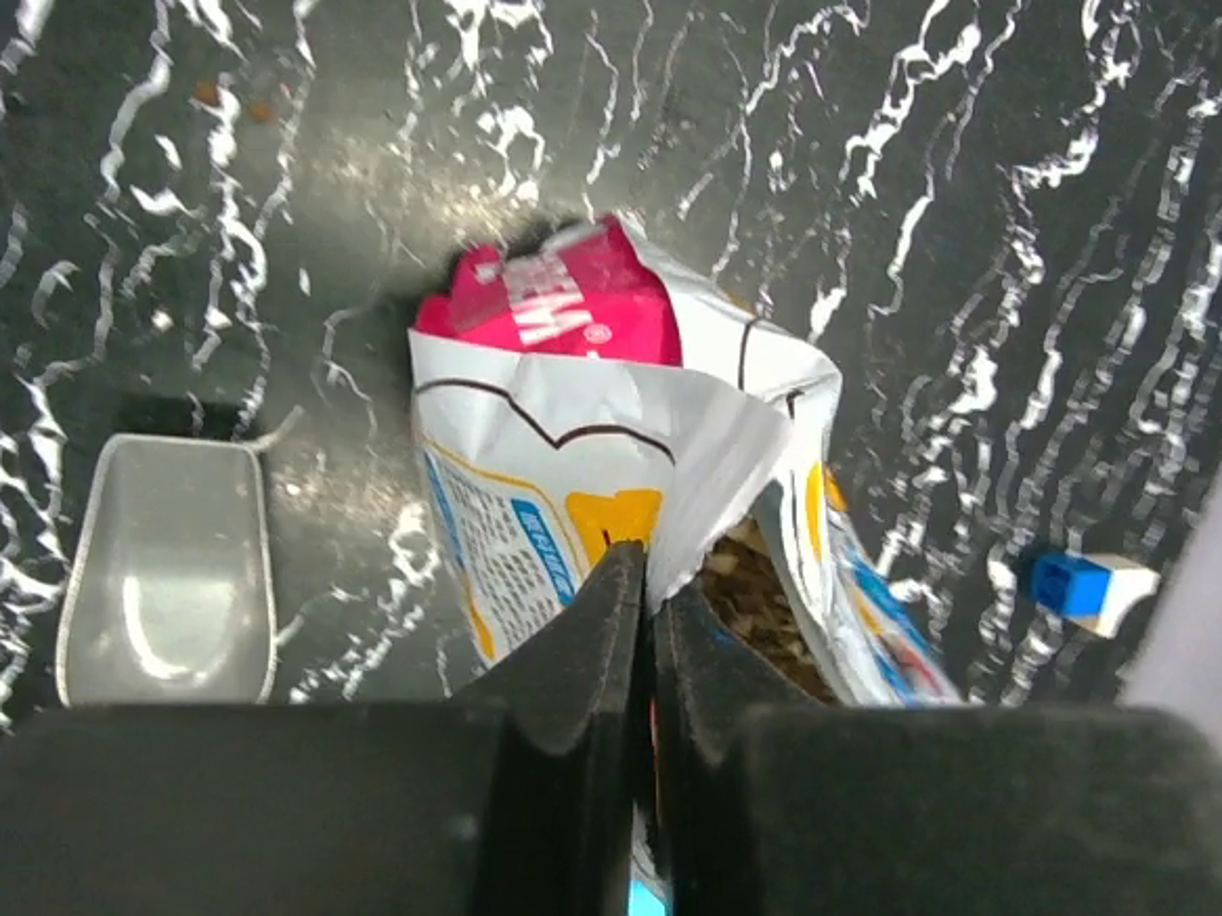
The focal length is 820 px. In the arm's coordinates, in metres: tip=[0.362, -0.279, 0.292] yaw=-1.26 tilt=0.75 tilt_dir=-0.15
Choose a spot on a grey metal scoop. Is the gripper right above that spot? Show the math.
Grey metal scoop: at (170, 598)
Where the gripper would land: (433, 389)
Offset right in the picture ≈ -0.120 m
Offset up in the picture ≈ -0.090 m
Picture right, in the arm's axes = (cos(yaw), sin(yaw)) = (cos(-1.26), sin(-1.26)) = (0.306, -0.952)
Picture up, in the arm's axes = (-sin(yaw), cos(yaw)) = (0.952, 0.306)
Move = offset right × picture right + offset up × picture up = -0.120 × (0.306, -0.952) + (-0.090) × (0.952, 0.306) = (-0.122, 0.087) m
Target = tip + move = (0.362, -0.279) + (-0.122, 0.087) = (0.240, -0.192) m
Distance to move = √((-0.122)² + 0.087²) = 0.150 m
Lined up (within 0.02 m)? 0.150 ≥ 0.02, so no
